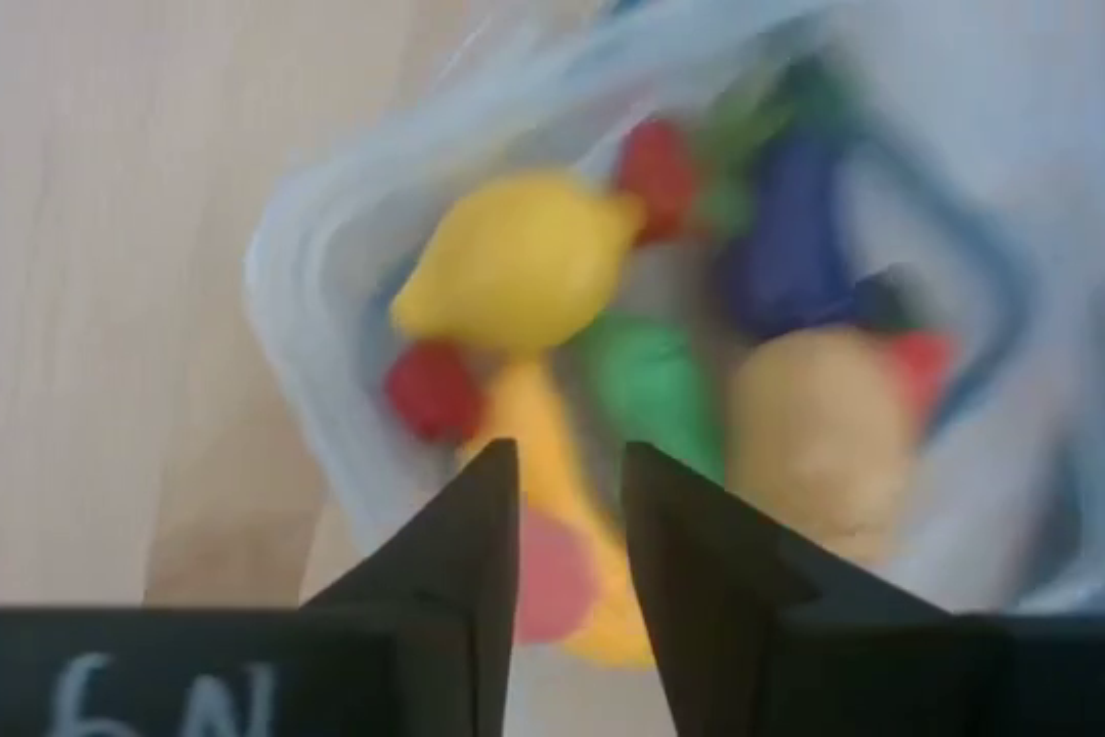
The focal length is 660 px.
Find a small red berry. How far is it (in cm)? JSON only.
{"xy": [434, 389], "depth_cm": 16.7}
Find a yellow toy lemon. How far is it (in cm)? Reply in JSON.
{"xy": [516, 261], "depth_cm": 15.5}
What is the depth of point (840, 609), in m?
0.06
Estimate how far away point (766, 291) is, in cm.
17.1
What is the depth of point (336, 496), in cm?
20.9
